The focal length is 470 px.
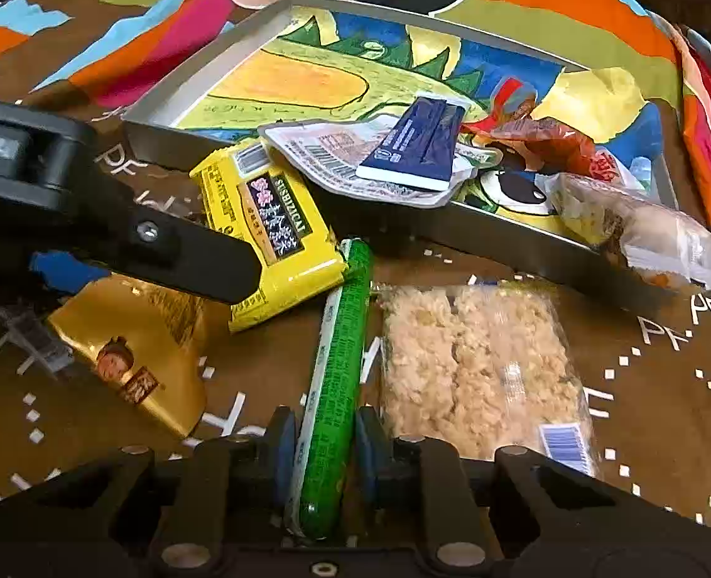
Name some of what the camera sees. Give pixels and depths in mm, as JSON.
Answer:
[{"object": "green stick snack", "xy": [338, 370], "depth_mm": 165}]

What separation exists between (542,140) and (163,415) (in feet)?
0.880

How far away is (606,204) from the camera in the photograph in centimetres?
19.6

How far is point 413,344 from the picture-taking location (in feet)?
0.565

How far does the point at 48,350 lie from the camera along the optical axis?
0.517ft

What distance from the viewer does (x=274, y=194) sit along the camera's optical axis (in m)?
0.214

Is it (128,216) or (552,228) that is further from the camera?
(552,228)

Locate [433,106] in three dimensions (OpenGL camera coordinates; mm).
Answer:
(55, 127, -307)

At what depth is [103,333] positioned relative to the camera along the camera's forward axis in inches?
5.26

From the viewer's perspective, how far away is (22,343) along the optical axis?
155 millimetres

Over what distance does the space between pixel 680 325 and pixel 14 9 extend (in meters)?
0.653

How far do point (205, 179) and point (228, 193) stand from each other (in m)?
0.021

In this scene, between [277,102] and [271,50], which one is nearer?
[277,102]

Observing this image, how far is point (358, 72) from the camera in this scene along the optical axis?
371mm

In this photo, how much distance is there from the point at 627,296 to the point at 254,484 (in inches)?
8.30

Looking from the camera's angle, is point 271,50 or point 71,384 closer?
point 71,384

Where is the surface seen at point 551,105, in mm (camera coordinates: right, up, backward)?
(174, 161, -365)

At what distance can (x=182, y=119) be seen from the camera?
1.046ft
